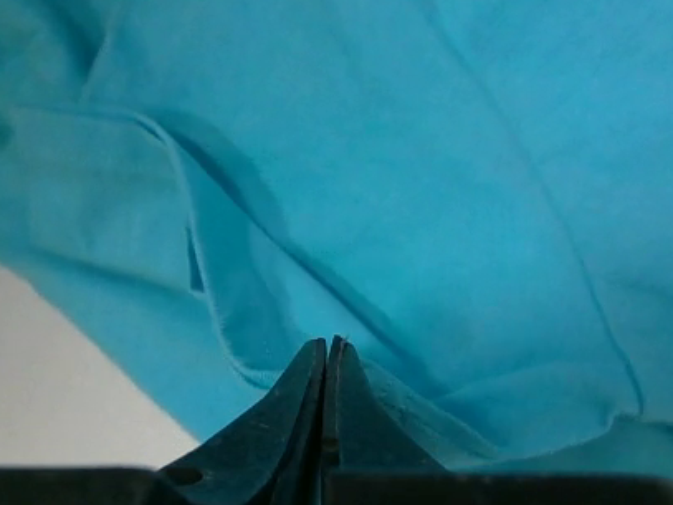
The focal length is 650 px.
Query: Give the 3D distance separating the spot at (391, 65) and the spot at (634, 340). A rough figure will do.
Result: 10 cm
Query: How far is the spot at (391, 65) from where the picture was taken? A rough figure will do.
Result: 18 cm
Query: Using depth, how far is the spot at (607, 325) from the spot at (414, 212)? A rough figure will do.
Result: 6 cm
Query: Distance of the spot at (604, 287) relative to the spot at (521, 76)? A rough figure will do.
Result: 6 cm
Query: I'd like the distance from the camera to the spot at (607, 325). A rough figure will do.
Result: 16 cm
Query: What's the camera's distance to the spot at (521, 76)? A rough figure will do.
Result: 17 cm
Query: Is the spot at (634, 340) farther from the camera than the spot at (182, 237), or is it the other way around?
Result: the spot at (182, 237)
